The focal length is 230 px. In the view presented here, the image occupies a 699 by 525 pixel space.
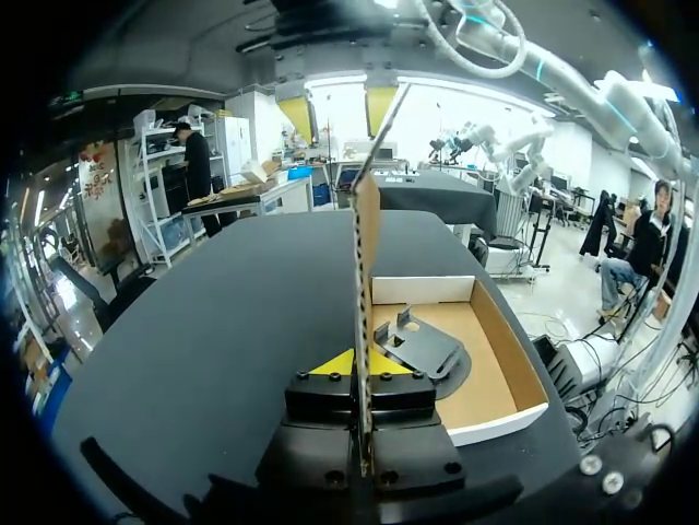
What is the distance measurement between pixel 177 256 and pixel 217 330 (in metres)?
2.990

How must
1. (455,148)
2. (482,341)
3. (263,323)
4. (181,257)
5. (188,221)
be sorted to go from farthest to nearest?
1. (181,257)
2. (188,221)
3. (455,148)
4. (263,323)
5. (482,341)

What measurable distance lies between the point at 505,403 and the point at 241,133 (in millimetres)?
4600

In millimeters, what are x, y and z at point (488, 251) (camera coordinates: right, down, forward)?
(922, -140, 1460)

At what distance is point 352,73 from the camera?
10.403 ft

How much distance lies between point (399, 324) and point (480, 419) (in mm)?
138

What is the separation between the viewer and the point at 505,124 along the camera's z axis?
144.4 cm

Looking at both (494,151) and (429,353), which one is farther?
(494,151)

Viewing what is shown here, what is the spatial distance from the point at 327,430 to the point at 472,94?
5491 millimetres

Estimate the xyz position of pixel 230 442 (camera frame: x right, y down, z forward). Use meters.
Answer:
(-0.115, 0.153, 0.138)

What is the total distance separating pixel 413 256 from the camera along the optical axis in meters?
0.432

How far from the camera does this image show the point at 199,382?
0.623 ft

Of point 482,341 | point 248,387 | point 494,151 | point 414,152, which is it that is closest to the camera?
point 248,387

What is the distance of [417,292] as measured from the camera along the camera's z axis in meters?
0.300

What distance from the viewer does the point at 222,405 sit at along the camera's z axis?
0.171m

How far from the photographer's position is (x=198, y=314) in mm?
293

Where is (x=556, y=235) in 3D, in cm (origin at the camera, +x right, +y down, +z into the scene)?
(308.1, -54.8, 259.4)

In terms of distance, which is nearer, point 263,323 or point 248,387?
point 248,387

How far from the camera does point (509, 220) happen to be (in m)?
1.608

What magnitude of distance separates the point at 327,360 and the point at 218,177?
3.872 meters

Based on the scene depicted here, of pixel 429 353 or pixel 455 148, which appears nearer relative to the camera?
pixel 429 353

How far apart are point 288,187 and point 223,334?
63.35 inches

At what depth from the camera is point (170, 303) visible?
314 millimetres
